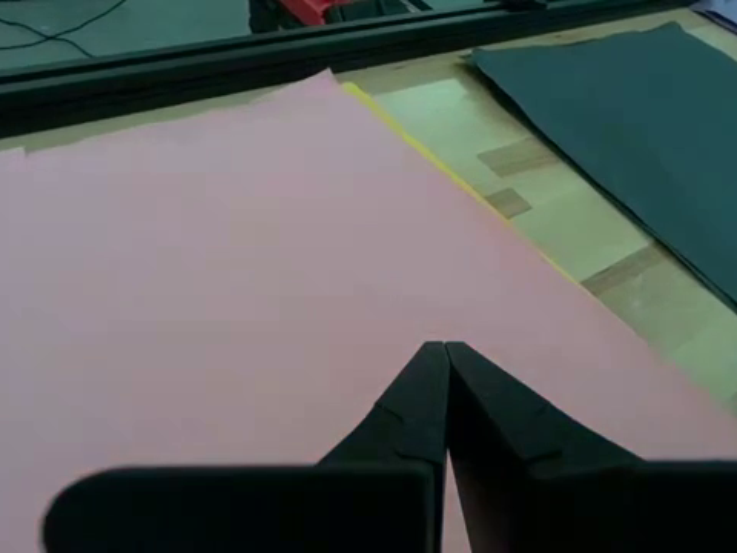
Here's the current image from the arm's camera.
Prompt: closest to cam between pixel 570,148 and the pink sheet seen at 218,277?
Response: The pink sheet seen at 218,277 is nearer the lens.

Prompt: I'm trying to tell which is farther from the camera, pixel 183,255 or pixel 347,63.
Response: Pixel 347,63, I'd say.

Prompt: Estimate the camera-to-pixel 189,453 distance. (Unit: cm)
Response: Around 14.6 cm.

